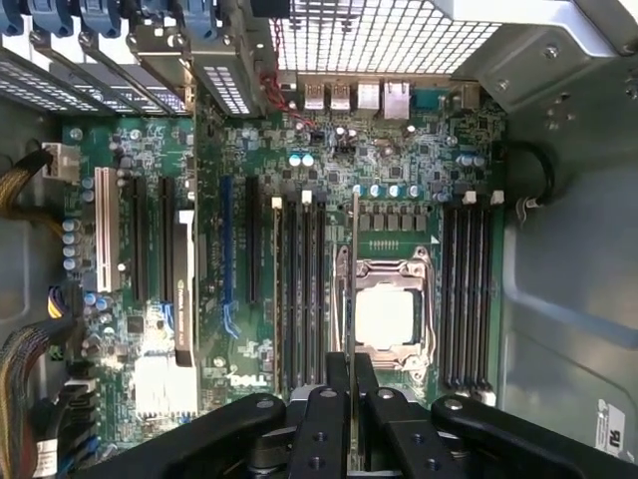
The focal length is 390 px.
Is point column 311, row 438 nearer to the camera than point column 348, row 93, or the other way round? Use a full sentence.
Depth-wise, of point column 348, row 93 and point column 311, row 438, the nearer is point column 311, row 438.

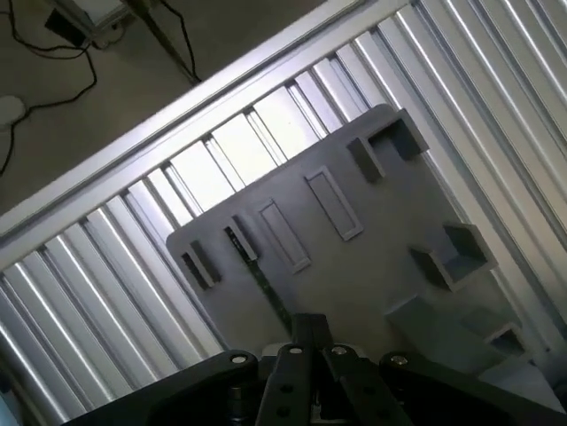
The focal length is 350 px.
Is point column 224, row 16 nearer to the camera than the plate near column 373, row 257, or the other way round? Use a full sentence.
Depth-wise, of the plate near column 373, row 257 and point column 224, row 16, the nearer is the plate near column 373, row 257.

